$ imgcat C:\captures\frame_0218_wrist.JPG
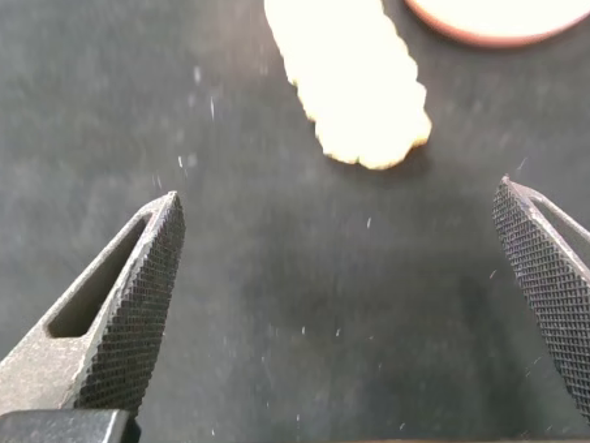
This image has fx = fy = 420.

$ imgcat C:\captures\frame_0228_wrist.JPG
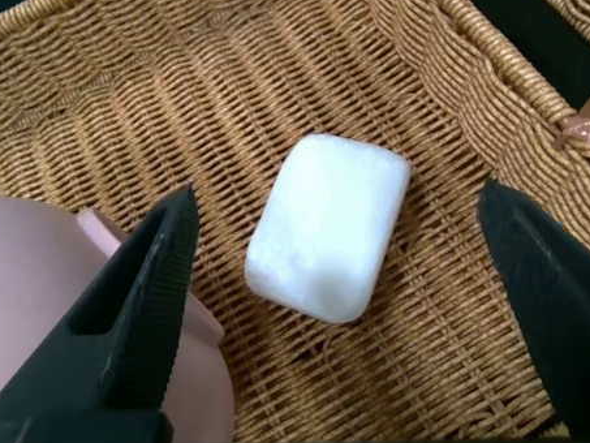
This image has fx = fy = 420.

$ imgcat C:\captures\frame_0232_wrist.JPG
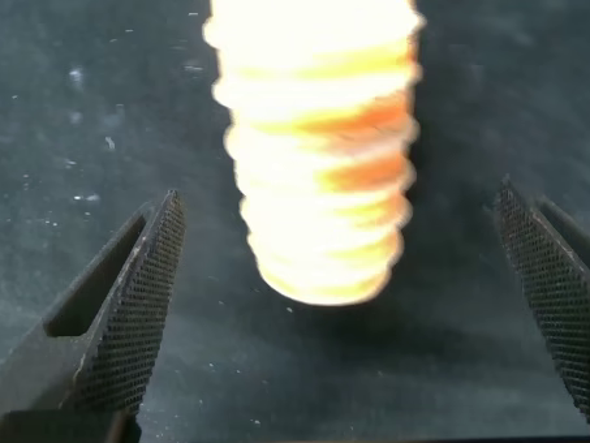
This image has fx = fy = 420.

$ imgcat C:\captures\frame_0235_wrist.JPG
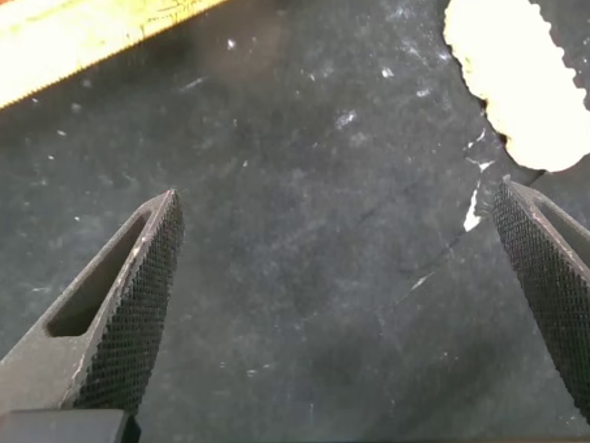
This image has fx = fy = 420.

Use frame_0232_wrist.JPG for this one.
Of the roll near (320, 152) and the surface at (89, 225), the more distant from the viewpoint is the surface at (89, 225).
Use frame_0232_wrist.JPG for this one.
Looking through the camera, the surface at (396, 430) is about 27.0cm away.
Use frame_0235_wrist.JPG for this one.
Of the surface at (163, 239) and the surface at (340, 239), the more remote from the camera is the surface at (340, 239).
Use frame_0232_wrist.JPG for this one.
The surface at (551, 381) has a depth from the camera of 24.3cm.
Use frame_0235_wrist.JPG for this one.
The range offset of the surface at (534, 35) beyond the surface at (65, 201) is 3.8cm.
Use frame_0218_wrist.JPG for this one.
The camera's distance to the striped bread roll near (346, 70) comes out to 21.8cm.
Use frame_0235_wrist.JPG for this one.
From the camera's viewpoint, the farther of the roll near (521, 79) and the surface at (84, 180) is the roll near (521, 79).
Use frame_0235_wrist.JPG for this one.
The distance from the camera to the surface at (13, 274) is 23.8cm.
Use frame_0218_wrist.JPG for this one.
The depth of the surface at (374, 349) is 19.5cm.
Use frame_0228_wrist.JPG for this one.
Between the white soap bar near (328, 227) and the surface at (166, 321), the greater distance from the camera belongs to the white soap bar near (328, 227).
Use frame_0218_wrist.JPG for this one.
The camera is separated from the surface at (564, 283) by 8.9cm.
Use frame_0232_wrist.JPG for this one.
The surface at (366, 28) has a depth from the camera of 11.4cm.
